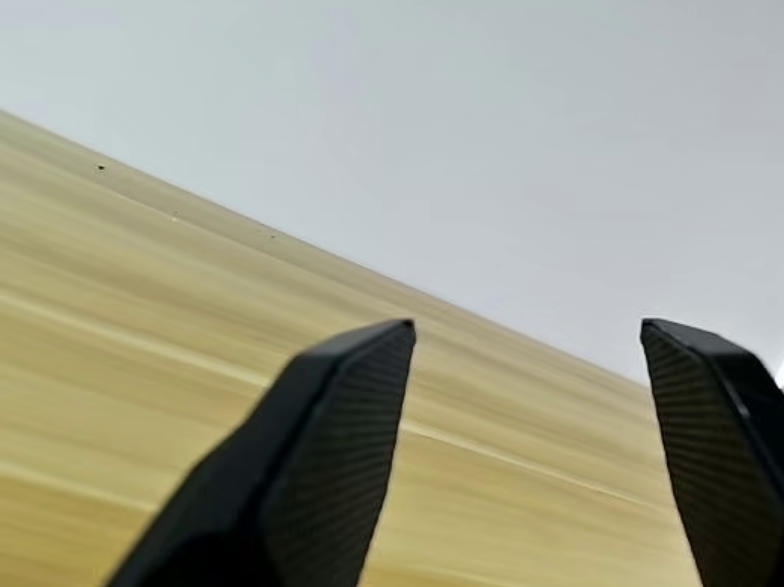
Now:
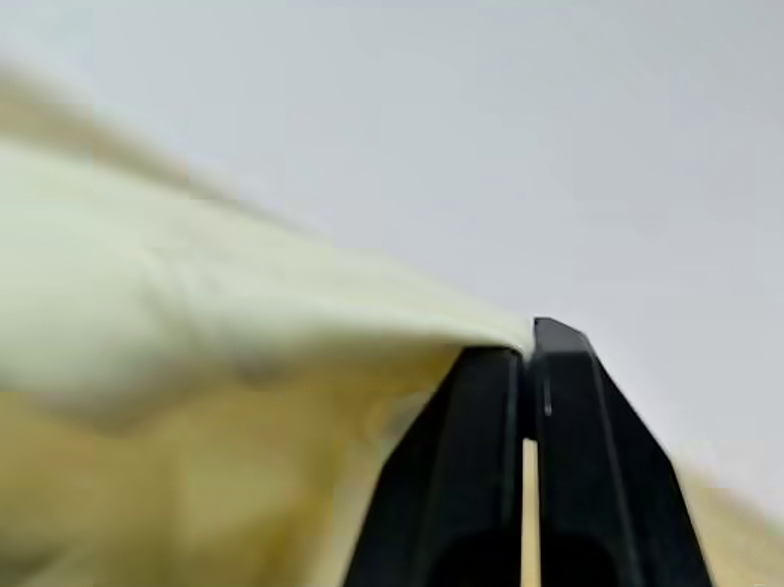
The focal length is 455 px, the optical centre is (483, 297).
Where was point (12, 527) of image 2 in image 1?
out of view
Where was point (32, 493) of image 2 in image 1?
out of view
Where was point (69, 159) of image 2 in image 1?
out of view
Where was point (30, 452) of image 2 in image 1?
out of view
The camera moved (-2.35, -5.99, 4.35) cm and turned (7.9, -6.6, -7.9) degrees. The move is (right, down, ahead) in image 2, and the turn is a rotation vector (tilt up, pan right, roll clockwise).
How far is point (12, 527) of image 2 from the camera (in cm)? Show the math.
Same point in image 1: out of view, so can't triangulate
Depth ≈ 12.0 cm
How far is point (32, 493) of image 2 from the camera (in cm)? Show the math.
Same point in image 1: out of view, so can't triangulate
Depth ≈ 12.2 cm
